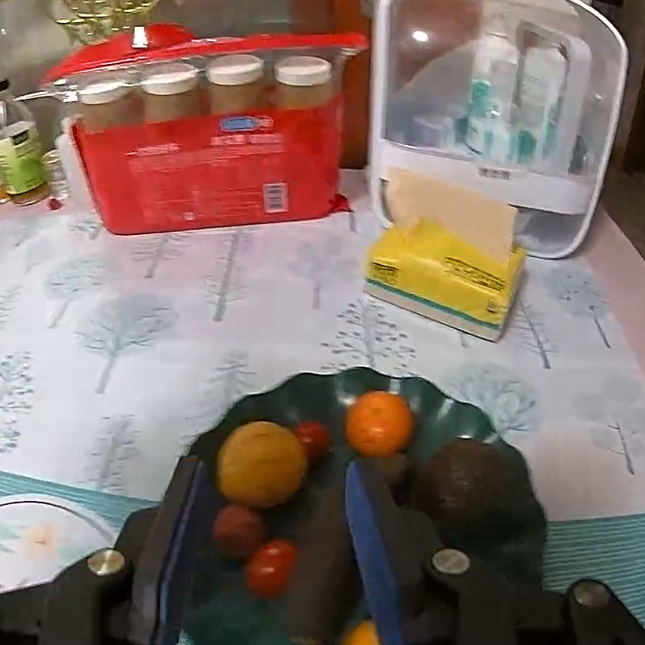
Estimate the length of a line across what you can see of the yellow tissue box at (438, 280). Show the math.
Physical size ~ 7.7 cm
Edge pixels: (427, 317), (454, 234)
Size in pixels = sqrt((454 - 427)**2 + (317 - 234)**2) = 87 px
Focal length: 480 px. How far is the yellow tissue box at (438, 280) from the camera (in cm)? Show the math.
Distance from the camera = focal length * physical size / size in pixels = 480 * 7.7 / 87 = 42.5 cm
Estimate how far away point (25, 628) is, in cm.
6.2
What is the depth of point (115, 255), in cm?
52.0
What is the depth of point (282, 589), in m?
0.243
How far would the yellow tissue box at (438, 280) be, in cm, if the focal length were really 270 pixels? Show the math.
Distance from the camera = focal length * physical size / size in pixels = 270 * 7.7 / 87 = 23.9 cm
